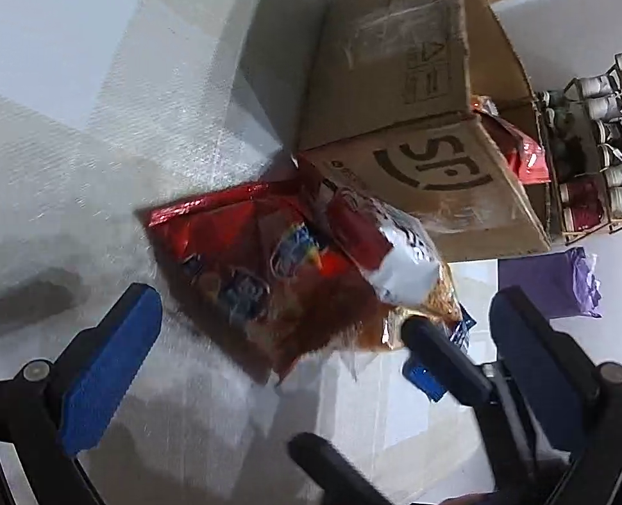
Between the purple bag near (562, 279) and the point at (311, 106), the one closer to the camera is the point at (311, 106).
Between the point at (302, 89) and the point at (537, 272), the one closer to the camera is the point at (302, 89).
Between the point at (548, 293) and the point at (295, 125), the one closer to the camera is the point at (295, 125).
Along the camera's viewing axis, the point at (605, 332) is 1.7 m out.
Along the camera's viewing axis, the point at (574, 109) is 1.8 m out.
